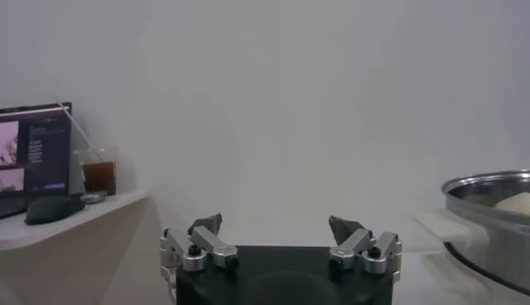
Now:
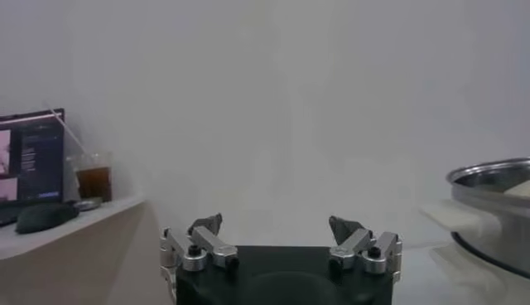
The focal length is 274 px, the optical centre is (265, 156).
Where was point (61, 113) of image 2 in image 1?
[69, 106]
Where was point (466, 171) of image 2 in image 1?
[461, 181]
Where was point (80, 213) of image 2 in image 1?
[86, 206]
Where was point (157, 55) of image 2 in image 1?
[165, 53]
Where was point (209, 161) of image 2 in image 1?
[212, 159]
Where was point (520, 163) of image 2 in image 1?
[512, 176]
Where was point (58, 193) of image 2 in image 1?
[64, 185]
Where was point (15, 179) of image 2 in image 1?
[22, 170]
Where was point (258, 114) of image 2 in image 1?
[262, 115]
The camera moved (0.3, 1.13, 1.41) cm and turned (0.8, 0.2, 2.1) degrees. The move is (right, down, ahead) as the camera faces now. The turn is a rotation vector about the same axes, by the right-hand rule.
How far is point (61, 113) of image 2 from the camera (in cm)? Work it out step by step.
In image 1: (69, 106)
Lens distortion: small
With the camera's turn undone = (69, 106) rotated by (-0.8, -0.2, -2.1) degrees = (66, 117)
Disparity in x = 66 − 61 = 5 px, too small to triangulate
Depth by eye ≈ 71.9 cm
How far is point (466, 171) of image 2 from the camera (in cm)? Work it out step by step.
In image 1: (461, 181)
Lens distortion: small
With the camera's turn undone = (461, 181) rotated by (-0.8, -0.2, -2.1) degrees = (461, 178)
Disparity in y = 178 − 171 = 7 px, too small to triangulate
Depth by eye ≈ 39.6 cm
